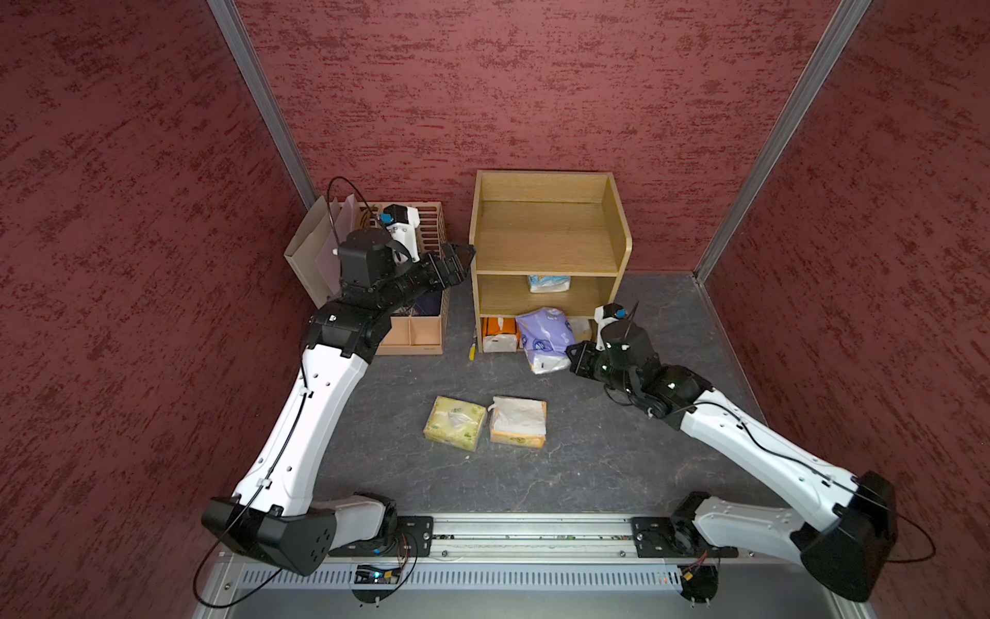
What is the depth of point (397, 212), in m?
0.577
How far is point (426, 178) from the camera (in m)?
1.009
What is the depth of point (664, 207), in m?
1.075
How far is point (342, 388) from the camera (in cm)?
44.8
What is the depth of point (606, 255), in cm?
82.7
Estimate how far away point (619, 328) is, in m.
0.595
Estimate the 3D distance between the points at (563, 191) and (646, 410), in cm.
57.2
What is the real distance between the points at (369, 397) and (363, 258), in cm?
60.1
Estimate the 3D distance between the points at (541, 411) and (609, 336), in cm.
36.1
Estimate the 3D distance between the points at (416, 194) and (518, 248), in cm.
39.3
